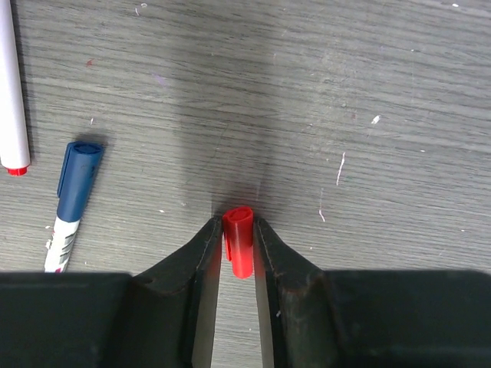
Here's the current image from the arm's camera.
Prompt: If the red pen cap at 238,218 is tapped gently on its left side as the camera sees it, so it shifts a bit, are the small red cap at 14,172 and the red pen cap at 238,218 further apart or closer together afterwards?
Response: further apart

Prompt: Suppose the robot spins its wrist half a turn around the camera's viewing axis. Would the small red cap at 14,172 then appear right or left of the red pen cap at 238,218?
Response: right

